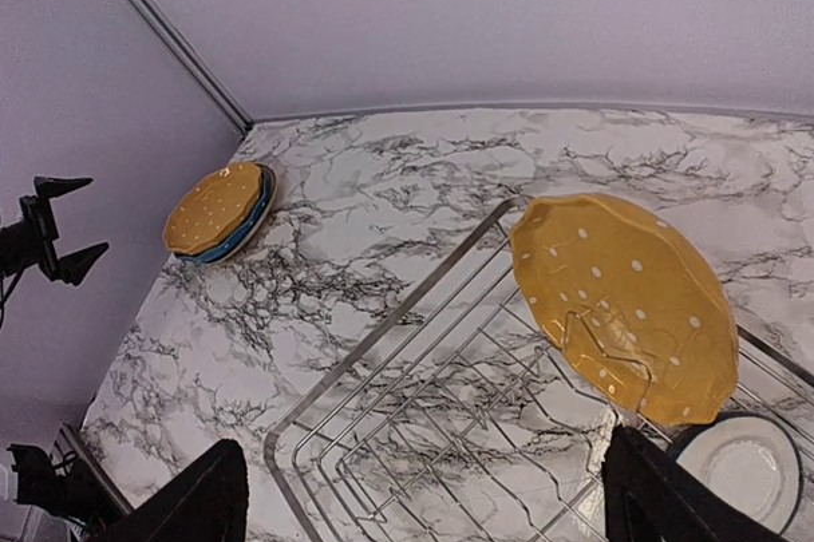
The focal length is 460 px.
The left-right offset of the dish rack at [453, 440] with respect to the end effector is 33 mm right.
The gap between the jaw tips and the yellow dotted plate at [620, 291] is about 232 mm.
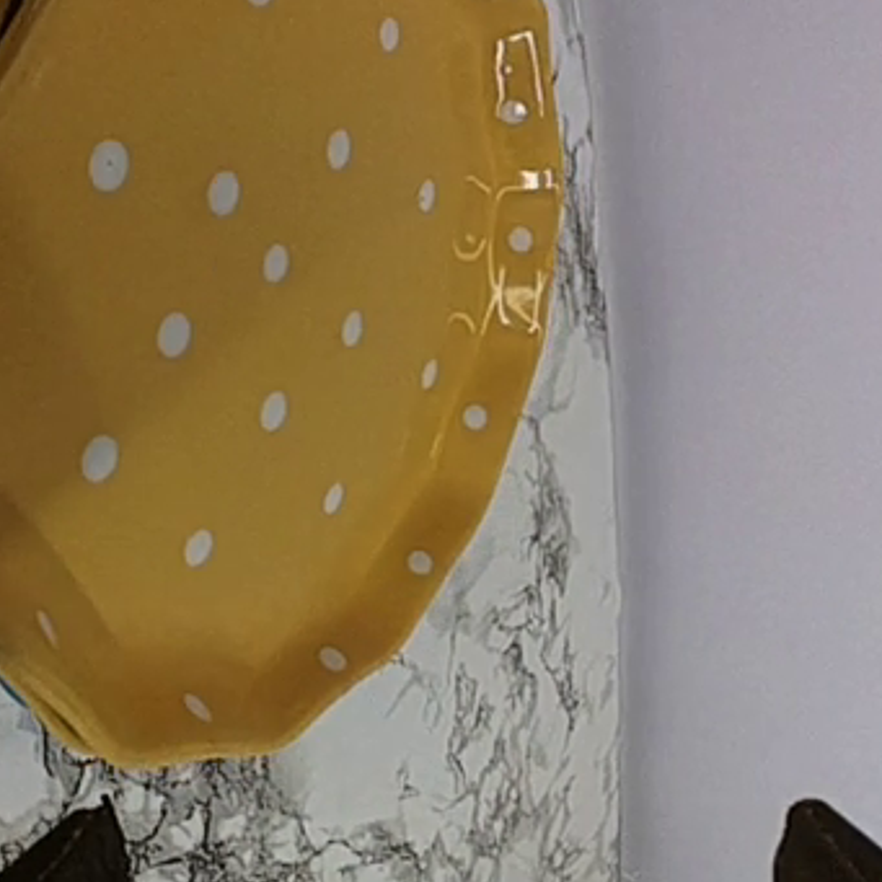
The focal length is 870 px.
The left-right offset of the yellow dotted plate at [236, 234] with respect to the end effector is 38 mm left.
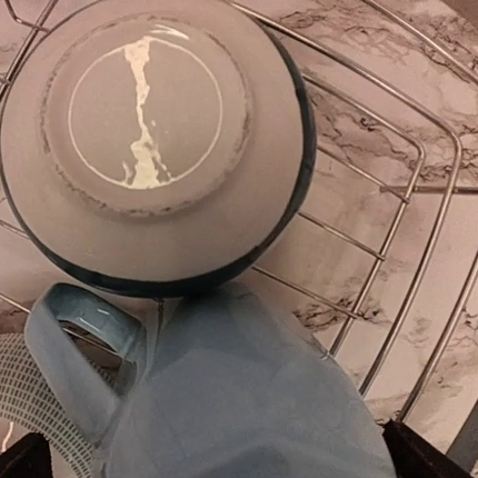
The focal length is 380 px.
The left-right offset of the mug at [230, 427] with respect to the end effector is 3 mm right.
